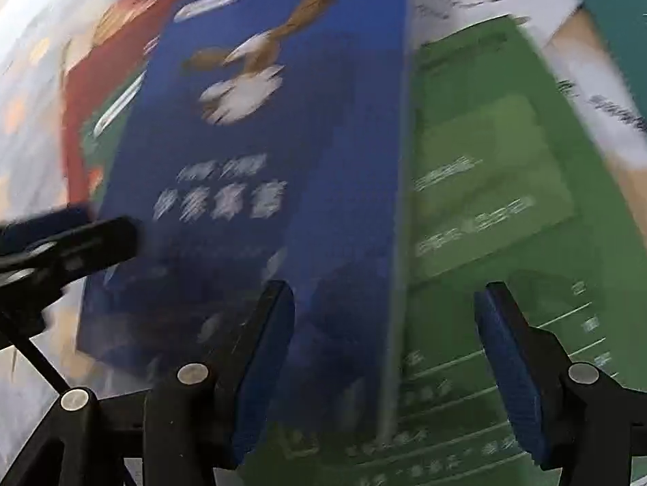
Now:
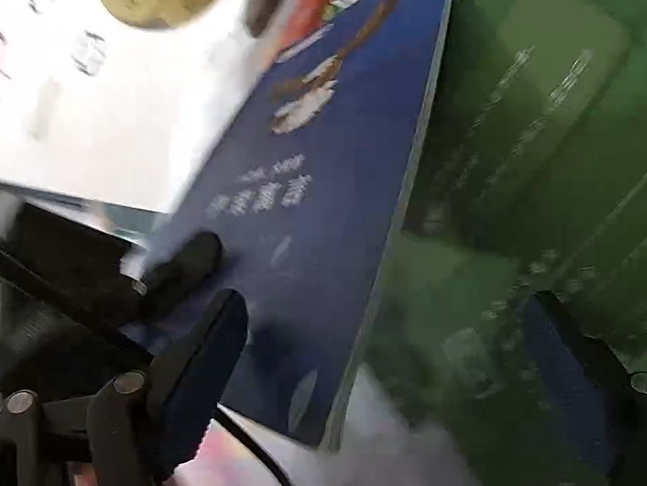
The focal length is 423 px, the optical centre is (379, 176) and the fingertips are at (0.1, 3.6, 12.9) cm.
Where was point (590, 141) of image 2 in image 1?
[493, 276]
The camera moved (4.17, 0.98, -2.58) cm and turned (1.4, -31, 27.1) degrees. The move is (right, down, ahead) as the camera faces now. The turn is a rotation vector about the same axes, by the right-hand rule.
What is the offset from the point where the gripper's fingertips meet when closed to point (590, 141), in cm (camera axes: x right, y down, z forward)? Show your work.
Match in image 1: (493, 276)
Lens distortion: significant, but it mostly cancels in the depth
Without the rotation = (493, 276) rotated by (-1.4, 31, -27.1) degrees = (870, 171)
Parallax in x = 870 − 590 = 280 px
Pixels from centre = 870 − 379 = 491 px
Depth = (focal length × move right − pixels from centre × move ahead) / parallax = (423 × 4.17 − 491 × (-2.58)) / 280 = (1763.91 − (-1266.78)) / 280 = 3030.69 / 280 = 10.8 cm
Right of the camera ≈ 6.0 cm
Down from the camera ≈ -1.0 cm
Offset = (right, down, depth) − fingertips = (6.0, -1.0, 10.8) − (0.1, 3.6, 12.9) = (5.9, -4.6, -2.1) cm
Between the fingers? no
